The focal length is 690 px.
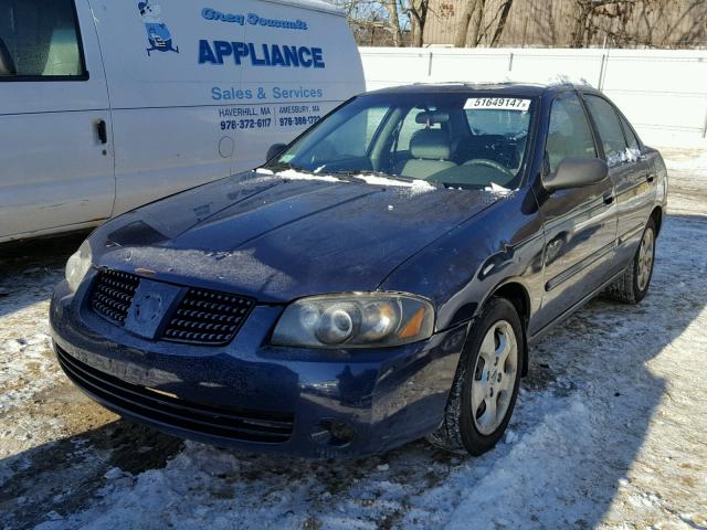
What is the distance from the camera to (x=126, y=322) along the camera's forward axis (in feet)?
8.52

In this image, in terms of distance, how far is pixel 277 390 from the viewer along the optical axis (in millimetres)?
2340

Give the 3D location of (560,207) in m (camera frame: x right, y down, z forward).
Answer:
(1.04, -0.29, 3.47)

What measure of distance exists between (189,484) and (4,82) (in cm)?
320

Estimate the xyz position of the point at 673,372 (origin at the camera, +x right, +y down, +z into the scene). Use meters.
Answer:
(1.83, 0.62, 3.95)

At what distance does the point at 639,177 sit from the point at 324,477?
3159 millimetres

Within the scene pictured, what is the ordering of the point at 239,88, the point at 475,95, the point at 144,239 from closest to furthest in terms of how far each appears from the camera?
the point at 144,239 < the point at 475,95 < the point at 239,88

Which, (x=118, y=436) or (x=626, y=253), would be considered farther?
(x=626, y=253)

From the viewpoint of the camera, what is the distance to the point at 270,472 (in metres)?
2.79

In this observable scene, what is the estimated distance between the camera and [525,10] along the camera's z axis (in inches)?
1187

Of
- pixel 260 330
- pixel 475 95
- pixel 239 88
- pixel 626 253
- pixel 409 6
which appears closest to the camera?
pixel 260 330

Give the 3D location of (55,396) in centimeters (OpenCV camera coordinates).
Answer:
(-148, 66, 343)

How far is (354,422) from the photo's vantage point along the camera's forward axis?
7.75 ft

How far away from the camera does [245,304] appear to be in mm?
2436

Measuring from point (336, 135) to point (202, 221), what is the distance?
55.2 inches

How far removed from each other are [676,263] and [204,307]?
17.1 ft

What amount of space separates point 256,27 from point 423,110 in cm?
314

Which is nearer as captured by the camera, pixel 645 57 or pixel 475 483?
pixel 475 483

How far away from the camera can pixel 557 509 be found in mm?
2602

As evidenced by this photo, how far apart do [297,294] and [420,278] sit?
0.45m

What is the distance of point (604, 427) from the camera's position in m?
3.24

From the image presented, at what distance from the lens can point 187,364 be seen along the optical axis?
239 centimetres
